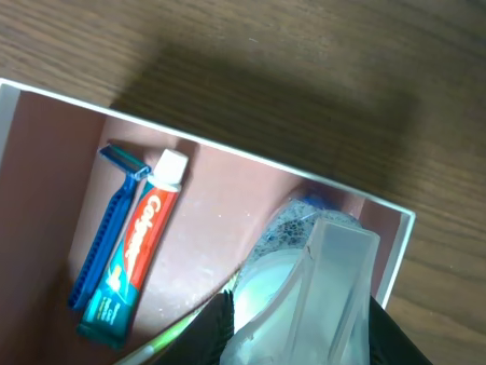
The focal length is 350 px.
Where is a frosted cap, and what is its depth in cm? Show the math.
Pixel: (168, 172)
Endpoints: (164, 181), (175, 151)
Size in the image = √((175 − 164)² + (181 − 151)²) = 32 px
Real size ≈ 2.0 cm
Distance = focal length × real size ÷ size in the image = 350 × 2.0 ÷ 32 = 21.9 cm
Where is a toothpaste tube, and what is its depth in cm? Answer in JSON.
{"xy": [103, 327], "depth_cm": 23.9}
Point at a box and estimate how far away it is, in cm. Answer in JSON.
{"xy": [41, 188], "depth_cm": 18.9}
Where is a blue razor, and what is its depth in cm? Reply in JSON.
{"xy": [137, 171], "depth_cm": 21.8}
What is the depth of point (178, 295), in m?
0.247
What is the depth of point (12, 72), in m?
0.234
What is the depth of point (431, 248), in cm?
24.9
